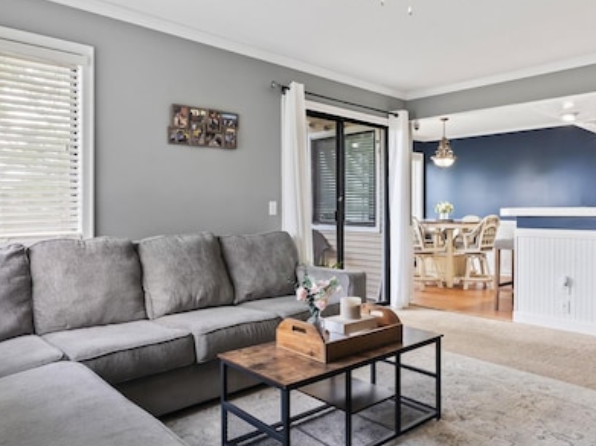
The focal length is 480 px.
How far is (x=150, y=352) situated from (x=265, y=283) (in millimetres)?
1174

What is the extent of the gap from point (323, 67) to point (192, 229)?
78.5 inches

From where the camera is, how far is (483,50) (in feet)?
12.6

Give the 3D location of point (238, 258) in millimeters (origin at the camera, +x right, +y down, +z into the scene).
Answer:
(-411, 247, 3471)

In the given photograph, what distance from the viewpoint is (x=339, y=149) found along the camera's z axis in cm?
494

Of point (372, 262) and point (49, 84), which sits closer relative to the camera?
point (49, 84)

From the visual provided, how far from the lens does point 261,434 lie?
7.54ft

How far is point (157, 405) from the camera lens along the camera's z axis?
2.50 meters

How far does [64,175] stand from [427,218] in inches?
252

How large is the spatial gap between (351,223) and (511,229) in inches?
118

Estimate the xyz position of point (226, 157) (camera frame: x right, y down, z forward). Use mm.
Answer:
(-557, -526, 3868)

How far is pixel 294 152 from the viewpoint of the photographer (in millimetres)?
4099

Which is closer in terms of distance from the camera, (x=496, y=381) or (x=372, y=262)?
(x=496, y=381)

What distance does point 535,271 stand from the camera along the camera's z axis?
173 inches

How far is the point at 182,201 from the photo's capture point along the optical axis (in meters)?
3.63

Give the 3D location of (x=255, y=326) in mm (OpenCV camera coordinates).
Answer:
(-233, 589, 2780)

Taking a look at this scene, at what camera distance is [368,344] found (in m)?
2.19

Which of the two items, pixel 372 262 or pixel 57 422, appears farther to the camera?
pixel 372 262

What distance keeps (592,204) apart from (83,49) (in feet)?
21.4

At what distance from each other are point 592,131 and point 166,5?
234 inches

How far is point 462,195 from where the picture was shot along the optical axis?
781cm

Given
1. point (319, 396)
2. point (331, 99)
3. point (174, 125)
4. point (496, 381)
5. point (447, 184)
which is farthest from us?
point (447, 184)

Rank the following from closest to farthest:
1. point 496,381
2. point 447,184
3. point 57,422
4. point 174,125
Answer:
point 57,422, point 496,381, point 174,125, point 447,184
